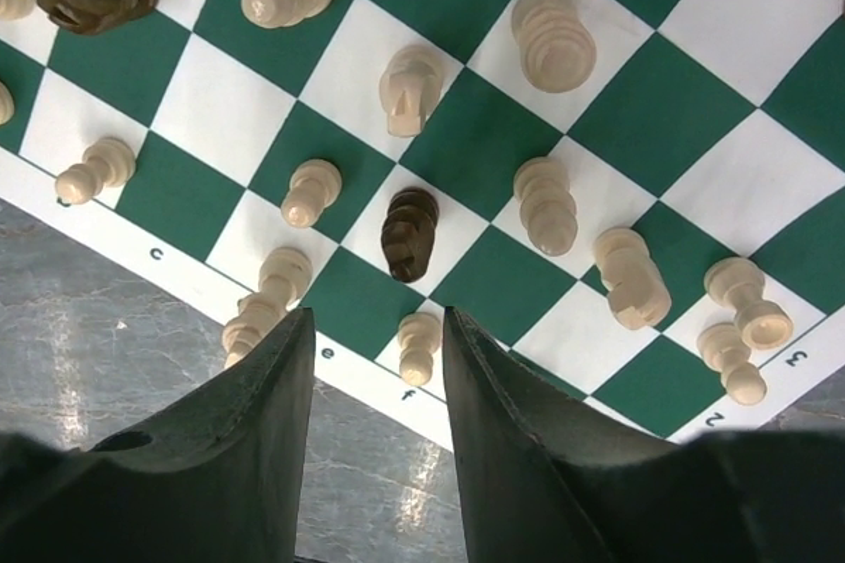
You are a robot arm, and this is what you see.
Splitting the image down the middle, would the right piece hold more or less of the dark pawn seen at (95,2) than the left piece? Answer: less
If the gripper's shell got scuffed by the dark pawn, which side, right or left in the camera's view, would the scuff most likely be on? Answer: left
